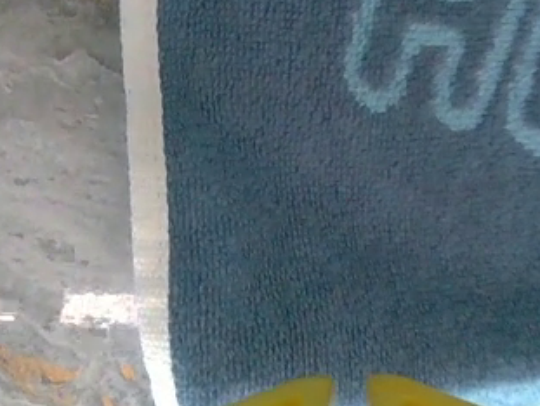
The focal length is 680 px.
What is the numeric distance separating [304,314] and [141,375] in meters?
0.04

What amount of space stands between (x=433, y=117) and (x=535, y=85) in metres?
0.03

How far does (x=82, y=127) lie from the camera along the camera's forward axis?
13.9 centimetres

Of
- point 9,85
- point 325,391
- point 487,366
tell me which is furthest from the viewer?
point 487,366

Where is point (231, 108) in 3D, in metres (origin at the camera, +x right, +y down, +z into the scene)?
(-0.007, -0.019, 0.137)

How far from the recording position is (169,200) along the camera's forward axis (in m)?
0.14

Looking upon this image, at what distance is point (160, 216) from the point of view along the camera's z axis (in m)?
0.14

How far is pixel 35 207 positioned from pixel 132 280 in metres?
0.03

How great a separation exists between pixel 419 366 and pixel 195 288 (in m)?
0.05

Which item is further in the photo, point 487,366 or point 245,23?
point 487,366

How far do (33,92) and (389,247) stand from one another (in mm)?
79

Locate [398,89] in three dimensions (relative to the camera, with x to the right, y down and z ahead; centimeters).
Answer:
(2.7, -2.4, 13.9)

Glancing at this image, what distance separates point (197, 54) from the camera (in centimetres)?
13.5

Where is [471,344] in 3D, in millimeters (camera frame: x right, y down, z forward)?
(46, 32, 155)

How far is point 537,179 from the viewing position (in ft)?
0.49

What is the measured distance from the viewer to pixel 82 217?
0.476 ft

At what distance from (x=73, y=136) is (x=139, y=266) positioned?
0.03 m

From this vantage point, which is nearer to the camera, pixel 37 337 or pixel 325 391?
pixel 325 391

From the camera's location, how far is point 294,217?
0.14 m

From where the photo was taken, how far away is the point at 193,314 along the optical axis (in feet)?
0.48

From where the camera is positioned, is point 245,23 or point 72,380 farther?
point 72,380

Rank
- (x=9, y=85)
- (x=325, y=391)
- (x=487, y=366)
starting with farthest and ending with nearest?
(x=487, y=366) > (x=9, y=85) > (x=325, y=391)

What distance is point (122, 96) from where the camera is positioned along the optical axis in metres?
0.14
